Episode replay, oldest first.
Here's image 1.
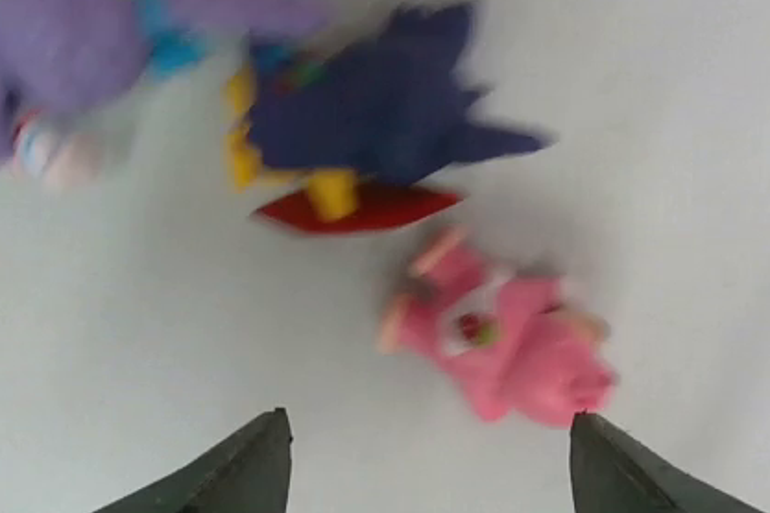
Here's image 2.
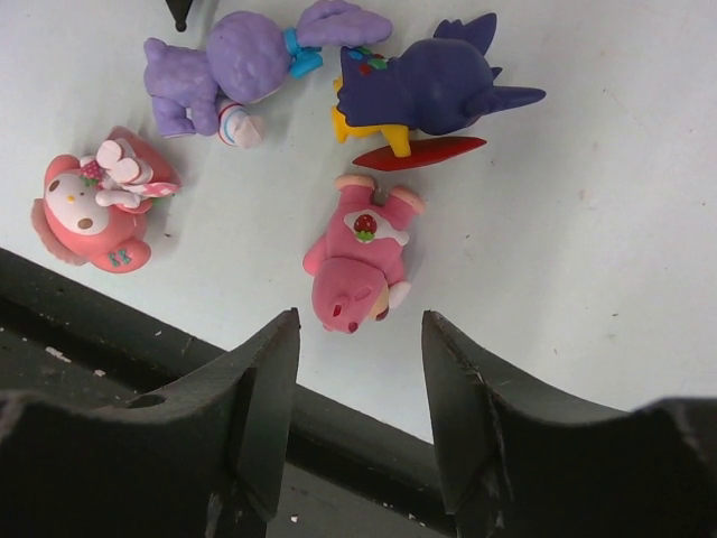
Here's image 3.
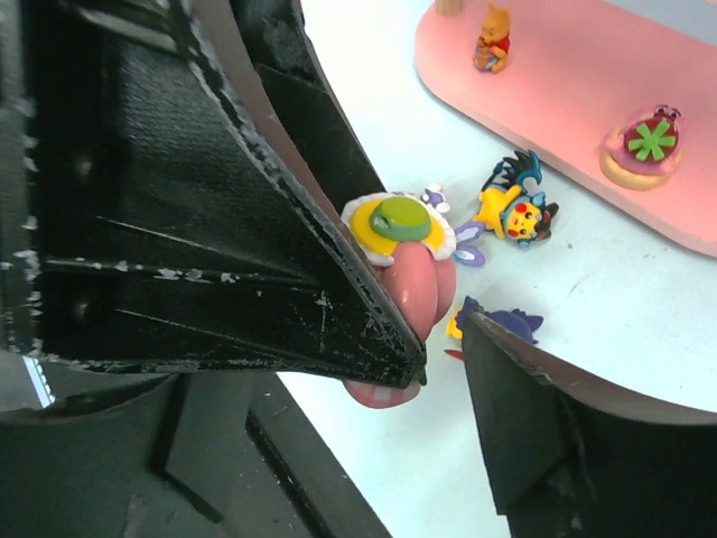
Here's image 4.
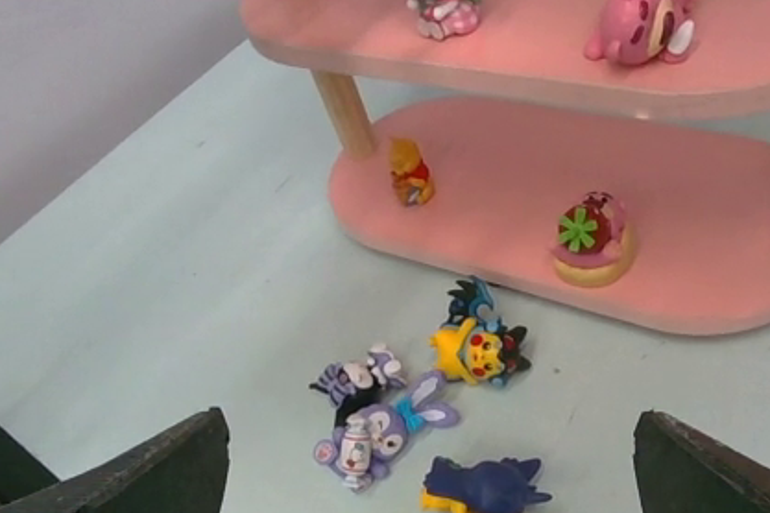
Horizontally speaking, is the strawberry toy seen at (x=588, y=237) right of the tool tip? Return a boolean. True
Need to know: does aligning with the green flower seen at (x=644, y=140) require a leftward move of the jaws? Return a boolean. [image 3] False
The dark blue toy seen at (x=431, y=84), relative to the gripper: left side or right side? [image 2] Right
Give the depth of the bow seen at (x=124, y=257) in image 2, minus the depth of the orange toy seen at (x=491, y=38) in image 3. -189 millimetres
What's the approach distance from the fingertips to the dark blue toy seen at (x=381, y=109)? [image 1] 62 millimetres
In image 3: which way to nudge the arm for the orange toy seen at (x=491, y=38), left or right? Right
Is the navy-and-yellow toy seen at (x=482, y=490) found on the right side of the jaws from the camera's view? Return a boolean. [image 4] True
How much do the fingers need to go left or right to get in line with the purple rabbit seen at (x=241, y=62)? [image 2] Left: 42 millimetres
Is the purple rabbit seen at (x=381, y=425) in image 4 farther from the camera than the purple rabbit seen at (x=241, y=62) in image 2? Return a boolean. True
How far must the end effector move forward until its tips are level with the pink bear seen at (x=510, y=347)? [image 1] 38 millimetres
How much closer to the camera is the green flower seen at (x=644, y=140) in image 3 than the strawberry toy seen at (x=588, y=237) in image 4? 141 millimetres
